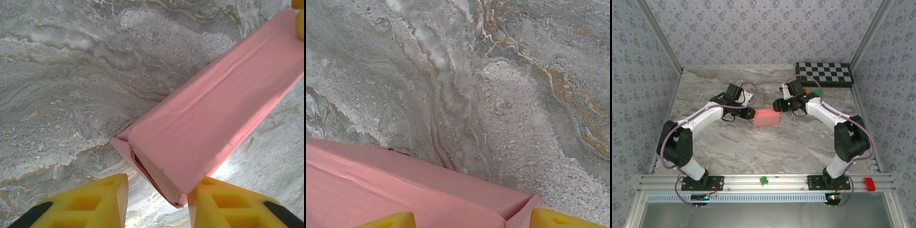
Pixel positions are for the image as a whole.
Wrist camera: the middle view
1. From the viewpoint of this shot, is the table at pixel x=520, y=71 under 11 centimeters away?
no
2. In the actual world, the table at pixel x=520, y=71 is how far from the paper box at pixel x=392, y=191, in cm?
14.2 centimeters
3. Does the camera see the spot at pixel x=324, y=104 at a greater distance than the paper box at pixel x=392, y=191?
yes
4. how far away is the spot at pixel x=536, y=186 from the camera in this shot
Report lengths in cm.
18.7 centimeters
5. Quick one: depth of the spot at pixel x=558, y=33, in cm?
19.6 centimeters
